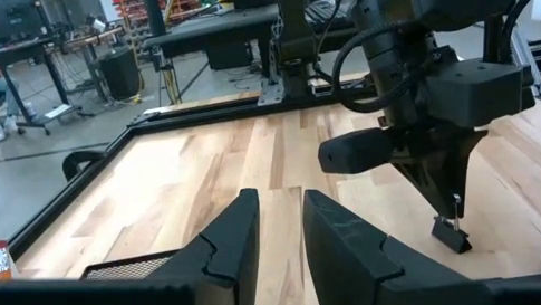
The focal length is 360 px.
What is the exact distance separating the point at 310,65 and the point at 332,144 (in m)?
0.432

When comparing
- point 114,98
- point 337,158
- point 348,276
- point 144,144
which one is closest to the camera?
point 348,276

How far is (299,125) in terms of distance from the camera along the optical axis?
0.648 m

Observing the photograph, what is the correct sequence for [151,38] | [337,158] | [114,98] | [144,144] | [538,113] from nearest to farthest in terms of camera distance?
1. [337,158]
2. [538,113]
3. [144,144]
4. [151,38]
5. [114,98]

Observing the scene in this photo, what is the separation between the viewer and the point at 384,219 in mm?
387

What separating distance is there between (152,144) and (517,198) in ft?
1.921

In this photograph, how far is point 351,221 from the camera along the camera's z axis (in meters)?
0.083

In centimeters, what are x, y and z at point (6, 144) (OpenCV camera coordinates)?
(-262.7, -7.6, 340.4)

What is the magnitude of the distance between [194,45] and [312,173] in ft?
2.369

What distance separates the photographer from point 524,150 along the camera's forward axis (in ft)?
1.473

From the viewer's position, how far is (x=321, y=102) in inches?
27.93

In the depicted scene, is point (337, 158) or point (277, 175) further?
point (277, 175)

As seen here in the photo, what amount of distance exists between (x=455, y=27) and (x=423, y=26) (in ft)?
0.111

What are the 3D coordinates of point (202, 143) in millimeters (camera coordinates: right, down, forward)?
(-126, -17, 660)

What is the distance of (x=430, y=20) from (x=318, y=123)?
41.6 centimetres

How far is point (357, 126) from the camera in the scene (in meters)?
0.596

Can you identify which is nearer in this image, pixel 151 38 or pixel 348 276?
pixel 348 276

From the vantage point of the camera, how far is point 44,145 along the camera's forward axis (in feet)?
10.444

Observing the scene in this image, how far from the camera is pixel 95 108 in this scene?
375.1cm

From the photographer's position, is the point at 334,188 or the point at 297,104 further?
the point at 297,104

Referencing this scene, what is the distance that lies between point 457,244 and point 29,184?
9.546ft

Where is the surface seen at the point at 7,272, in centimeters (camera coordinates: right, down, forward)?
(-20.3, 9.2, 26.6)

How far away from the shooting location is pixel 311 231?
0.093 metres
